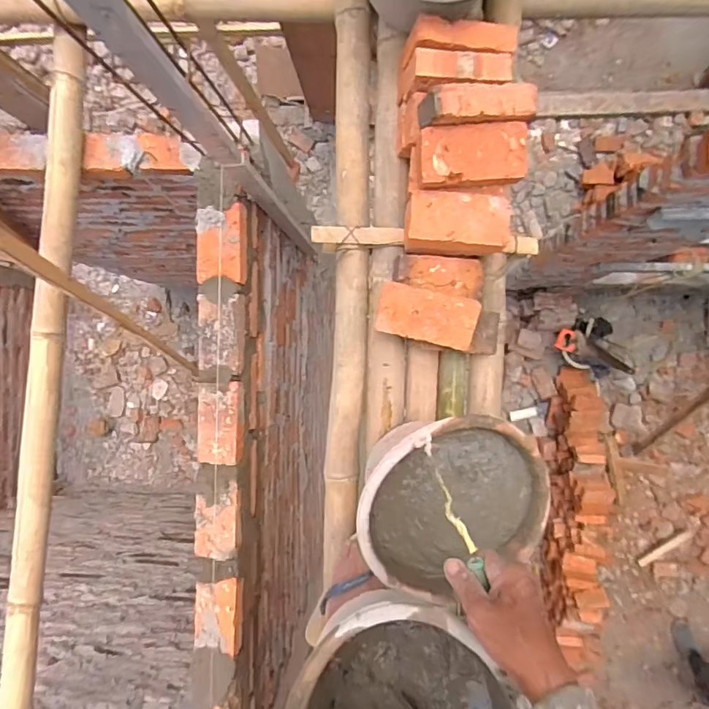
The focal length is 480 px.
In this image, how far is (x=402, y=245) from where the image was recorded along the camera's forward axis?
0.862 meters

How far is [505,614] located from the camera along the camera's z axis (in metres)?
0.435

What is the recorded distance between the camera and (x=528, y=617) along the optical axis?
1.407 feet

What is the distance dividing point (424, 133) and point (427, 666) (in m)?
0.724

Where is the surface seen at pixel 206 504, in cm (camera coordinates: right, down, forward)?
(-28.1, 28.5, 91.9)

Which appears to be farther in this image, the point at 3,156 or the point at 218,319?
the point at 3,156

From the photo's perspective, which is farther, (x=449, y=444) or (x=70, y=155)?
(x=70, y=155)

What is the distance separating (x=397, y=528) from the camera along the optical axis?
73.5 cm

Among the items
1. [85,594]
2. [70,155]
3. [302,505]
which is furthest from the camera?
[85,594]

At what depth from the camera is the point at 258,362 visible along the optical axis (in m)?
1.038

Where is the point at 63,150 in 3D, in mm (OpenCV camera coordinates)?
(-620, -434, 1033)

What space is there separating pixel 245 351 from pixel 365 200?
0.371 m

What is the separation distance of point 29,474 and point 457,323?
3.080 feet

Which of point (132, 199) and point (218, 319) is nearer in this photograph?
point (218, 319)

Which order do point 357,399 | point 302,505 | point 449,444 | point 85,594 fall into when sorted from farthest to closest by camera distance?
point 85,594 → point 302,505 → point 357,399 → point 449,444

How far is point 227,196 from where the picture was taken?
921 millimetres

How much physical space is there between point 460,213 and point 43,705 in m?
1.639

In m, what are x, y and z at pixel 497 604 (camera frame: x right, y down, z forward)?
(0.131, 0.229, 0.444)

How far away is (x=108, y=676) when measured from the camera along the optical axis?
138.5 centimetres

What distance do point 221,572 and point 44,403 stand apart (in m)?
0.525

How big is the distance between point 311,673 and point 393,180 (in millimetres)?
745

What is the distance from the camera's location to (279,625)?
4.321 feet

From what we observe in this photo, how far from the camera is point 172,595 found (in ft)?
6.516
